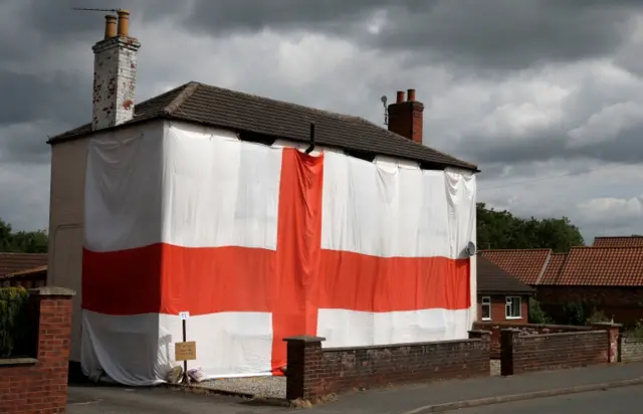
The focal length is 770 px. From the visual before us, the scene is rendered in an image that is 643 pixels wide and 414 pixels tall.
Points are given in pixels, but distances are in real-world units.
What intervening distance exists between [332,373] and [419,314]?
358 inches

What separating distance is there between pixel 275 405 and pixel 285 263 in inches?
245

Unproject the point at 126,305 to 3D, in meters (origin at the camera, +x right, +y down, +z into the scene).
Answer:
(-4.58, 2.32, 18.11)

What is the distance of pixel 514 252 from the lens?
5281 cm

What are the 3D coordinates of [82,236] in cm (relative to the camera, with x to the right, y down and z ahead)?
(-619, 77, 2003)

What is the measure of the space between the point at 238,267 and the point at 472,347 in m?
6.00

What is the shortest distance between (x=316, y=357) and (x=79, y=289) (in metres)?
8.28

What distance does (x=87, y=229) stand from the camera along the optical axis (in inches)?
761

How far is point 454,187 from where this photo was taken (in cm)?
2498

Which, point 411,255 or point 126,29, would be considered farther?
point 411,255

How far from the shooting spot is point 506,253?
53281 millimetres

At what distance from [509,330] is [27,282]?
779 inches

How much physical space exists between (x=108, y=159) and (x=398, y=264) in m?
8.92

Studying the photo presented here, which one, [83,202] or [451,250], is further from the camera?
[451,250]

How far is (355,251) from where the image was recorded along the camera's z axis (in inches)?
853

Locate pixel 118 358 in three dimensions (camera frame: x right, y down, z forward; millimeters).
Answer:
(-4766, 3542, 18094)

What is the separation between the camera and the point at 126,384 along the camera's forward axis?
17.5 m

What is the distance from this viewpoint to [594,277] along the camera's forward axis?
45.2 meters

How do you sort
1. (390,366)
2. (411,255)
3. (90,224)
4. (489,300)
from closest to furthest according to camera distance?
(390,366), (90,224), (411,255), (489,300)

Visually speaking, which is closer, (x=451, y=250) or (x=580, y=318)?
(x=451, y=250)

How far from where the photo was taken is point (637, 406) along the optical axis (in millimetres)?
15102

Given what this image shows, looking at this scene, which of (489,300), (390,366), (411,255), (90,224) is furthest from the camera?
(489,300)

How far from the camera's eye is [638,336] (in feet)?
86.0
